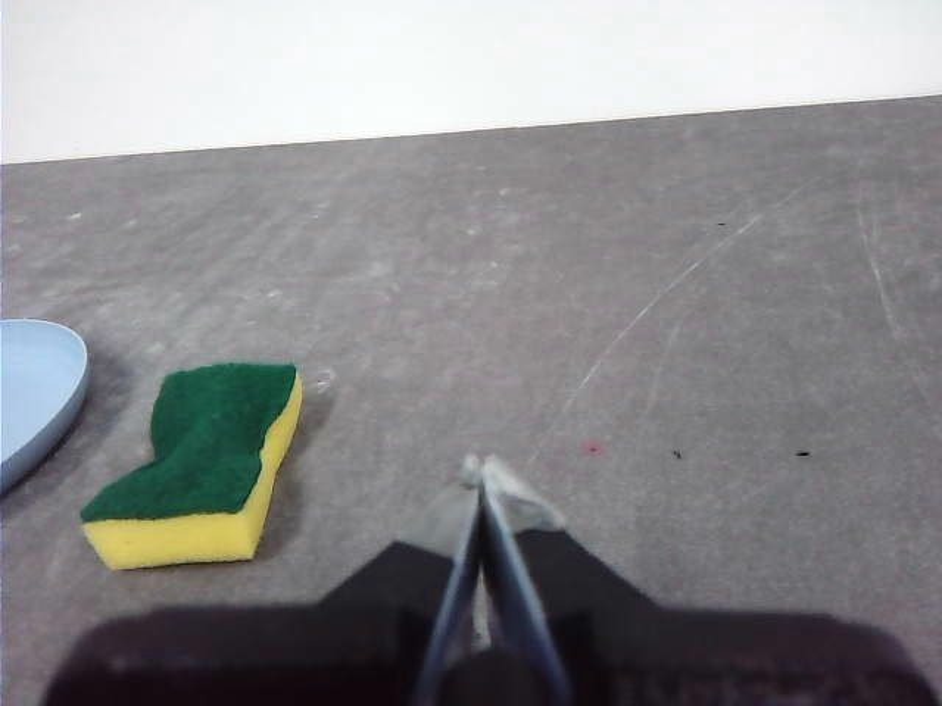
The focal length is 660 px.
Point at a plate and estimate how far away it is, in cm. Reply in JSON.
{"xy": [44, 356], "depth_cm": 40.3}
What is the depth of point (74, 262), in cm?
56.1
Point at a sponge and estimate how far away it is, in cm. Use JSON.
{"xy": [195, 506], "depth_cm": 26.1}
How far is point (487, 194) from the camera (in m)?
0.593
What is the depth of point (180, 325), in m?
0.450
